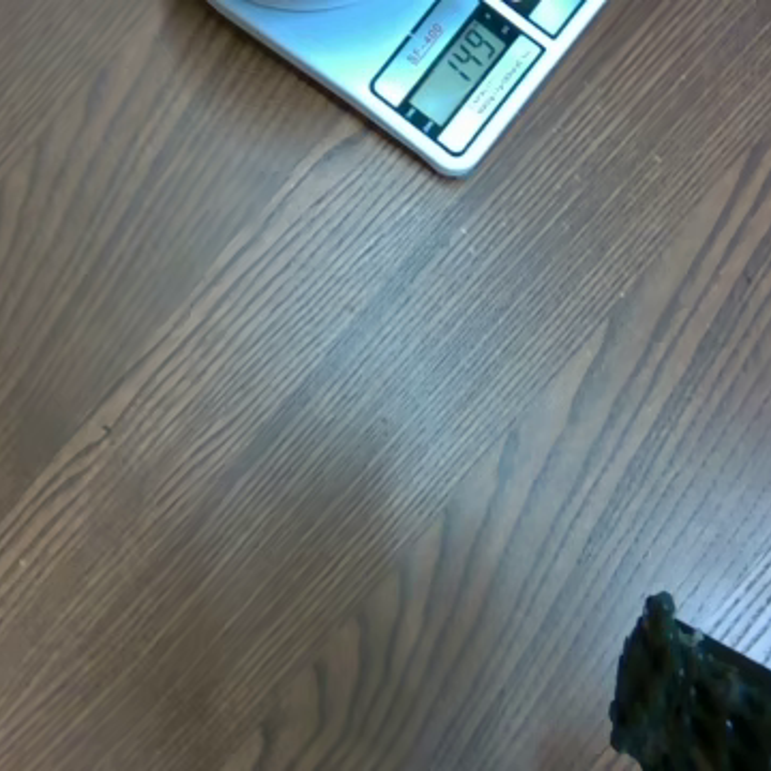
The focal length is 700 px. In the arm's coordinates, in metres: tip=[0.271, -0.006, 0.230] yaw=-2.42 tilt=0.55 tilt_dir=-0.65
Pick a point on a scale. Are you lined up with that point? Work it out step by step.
Scale: at (437, 65)
Spot straight below the gripper: (351, 501)
Error right in the picture ≈ 0.041 m
Error up in the picture ≈ 0.207 m
Picture right, in the arm's axes = (cos(yaw), sin(yaw)) = (cos(-2.42), sin(-2.42)) = (-0.751, -0.661)
Picture up, in the arm's axes = (-sin(yaw), cos(yaw)) = (0.661, -0.751)
Move = error right × picture right + error up × picture up = 0.041 × (-0.751, -0.661) + 0.207 × (0.661, -0.751) = (0.106, -0.183) m
Target = tip + move = (0.271, -0.006) + (0.106, -0.183) = (0.377, -0.189) m
Distance to move = √(0.106² + (-0.183)²) = 0.211 m
Lined up (within 0.02 m)? 0.211 ≥ 0.02, so no
